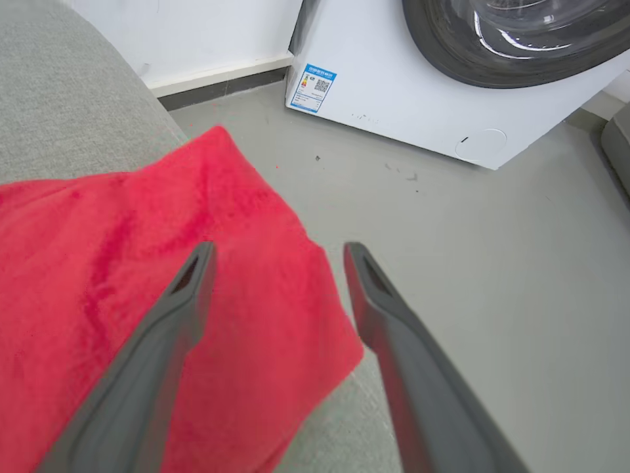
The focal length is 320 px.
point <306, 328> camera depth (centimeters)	14.2
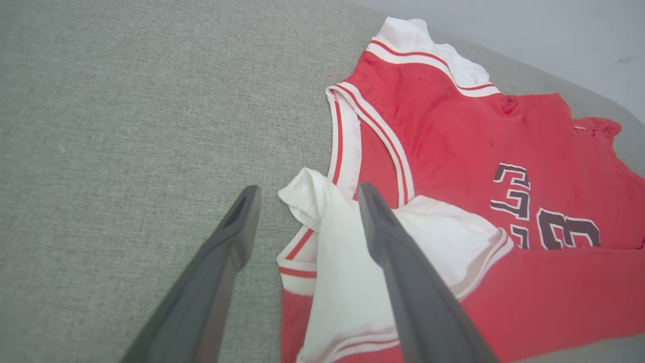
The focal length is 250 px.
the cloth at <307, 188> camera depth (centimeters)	16.5
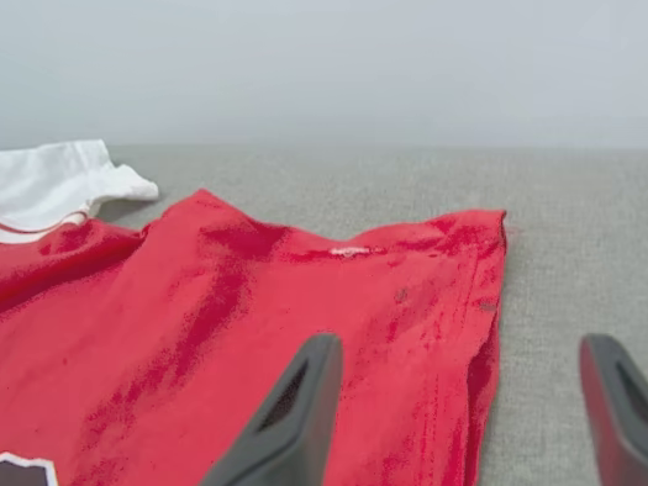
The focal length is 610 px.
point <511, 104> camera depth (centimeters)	54.0
